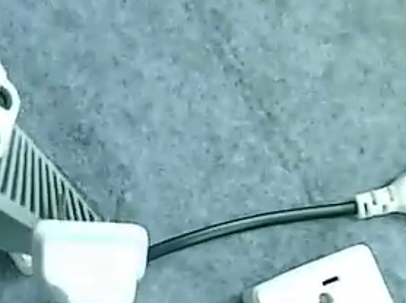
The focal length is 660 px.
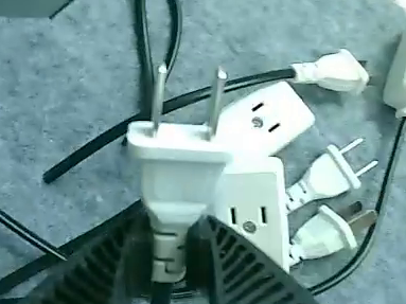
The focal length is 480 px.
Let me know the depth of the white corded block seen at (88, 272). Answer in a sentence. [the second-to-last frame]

The camera is 13 centimeters from the white corded block seen at (88, 272).

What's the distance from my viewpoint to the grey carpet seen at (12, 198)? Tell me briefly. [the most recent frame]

21 centimeters, roughly.

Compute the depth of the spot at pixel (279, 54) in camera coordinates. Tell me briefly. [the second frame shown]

Maybe 25 centimeters.

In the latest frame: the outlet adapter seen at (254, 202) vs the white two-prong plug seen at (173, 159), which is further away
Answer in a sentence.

The farther one is the outlet adapter.

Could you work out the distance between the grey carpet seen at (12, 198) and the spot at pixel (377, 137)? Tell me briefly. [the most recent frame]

Around 18 centimeters.

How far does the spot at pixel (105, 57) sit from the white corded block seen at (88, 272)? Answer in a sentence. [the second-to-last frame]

The distance is about 17 centimeters.

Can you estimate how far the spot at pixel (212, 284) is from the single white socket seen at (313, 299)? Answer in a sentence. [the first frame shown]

They're about 4 centimeters apart.

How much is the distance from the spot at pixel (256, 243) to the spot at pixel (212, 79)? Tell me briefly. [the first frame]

About 7 centimeters, straight-line.

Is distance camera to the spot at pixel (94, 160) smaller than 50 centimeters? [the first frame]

Yes

